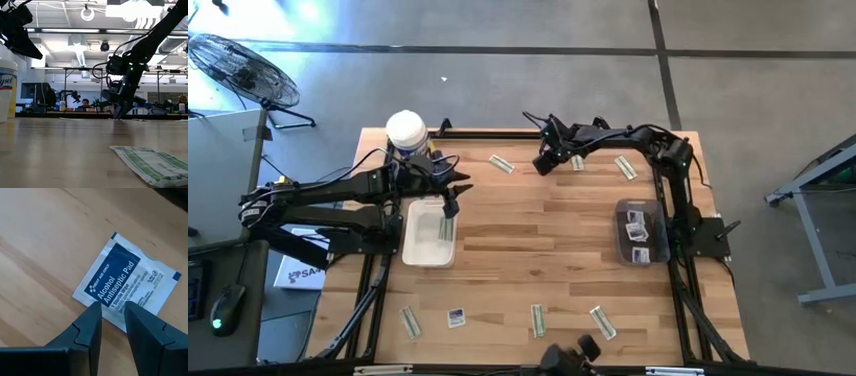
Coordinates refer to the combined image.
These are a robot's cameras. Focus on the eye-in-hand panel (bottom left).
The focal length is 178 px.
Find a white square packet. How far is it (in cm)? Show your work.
Location: (125, 283)
Edges: (93, 263), (160, 308)
Size in the image = √((160 - 93)² + (308 - 263)²) = 81 px
Actual size ≈ 4.9 cm
Depth = focal length · actual size / size in the image = 178 · 4.9 / 81 = 10.8 cm
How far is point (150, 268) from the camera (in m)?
0.108
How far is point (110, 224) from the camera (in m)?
0.111
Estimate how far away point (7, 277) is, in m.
0.112
